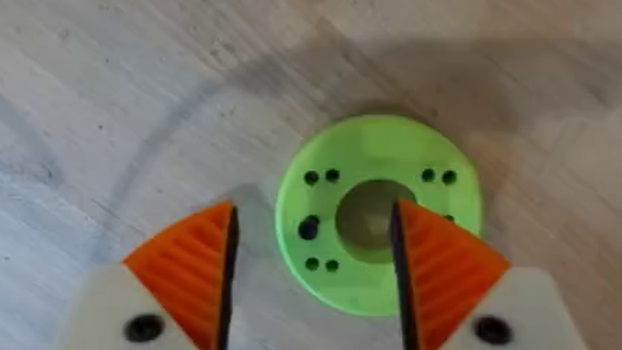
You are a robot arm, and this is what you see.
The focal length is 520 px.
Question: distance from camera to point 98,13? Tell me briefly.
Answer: From the lens, point 98,13 is about 22.2 centimetres away.

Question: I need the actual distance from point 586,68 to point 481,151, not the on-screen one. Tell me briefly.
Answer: Between point 586,68 and point 481,151, the distance is 5.5 centimetres.

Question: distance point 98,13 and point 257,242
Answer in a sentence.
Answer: The vector from point 98,13 to point 257,242 has a length of 12.2 centimetres.

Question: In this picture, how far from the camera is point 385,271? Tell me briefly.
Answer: By my estimate, point 385,271 is 22.3 centimetres from the camera.

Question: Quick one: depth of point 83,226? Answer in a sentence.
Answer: From the viewpoint of this photo, point 83,226 is 24.0 centimetres away.

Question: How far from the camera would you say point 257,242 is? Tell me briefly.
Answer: The distance between the lens and point 257,242 is 24.0 centimetres.

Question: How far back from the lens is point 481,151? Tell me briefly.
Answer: Point 481,151 is at a depth of 23.0 centimetres.

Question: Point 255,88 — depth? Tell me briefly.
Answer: Point 255,88 has a depth from the camera of 22.6 centimetres.

